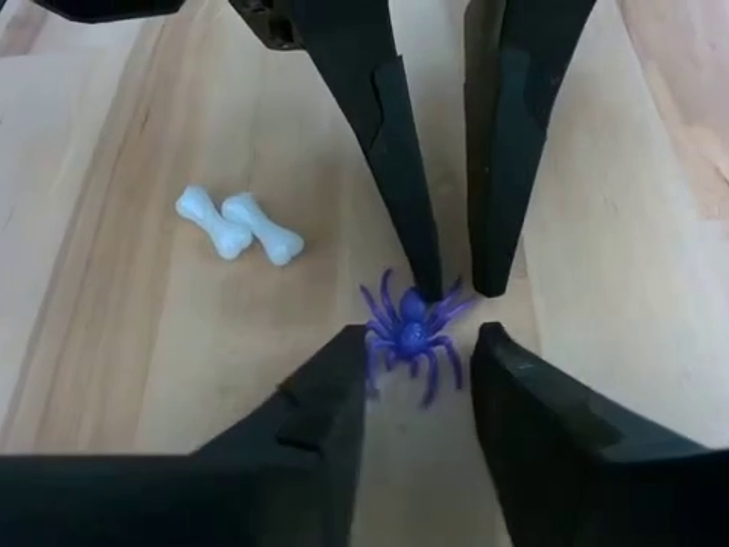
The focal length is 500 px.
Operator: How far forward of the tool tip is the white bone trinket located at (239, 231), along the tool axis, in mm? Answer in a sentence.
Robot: The axial distance from the jaws to the white bone trinket located at (239, 231) is 18 mm.
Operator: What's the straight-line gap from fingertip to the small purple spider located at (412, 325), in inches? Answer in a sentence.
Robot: From the end effector fingertips to the small purple spider located at (412, 325) it is 0.3 in.
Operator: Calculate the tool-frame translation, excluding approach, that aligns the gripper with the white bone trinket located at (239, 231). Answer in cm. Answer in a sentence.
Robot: In the end effector's frame, pointing the fingers straight at the white bone trinket located at (239, 231) calls for a shift of 4.4 cm left and 2.3 cm up.
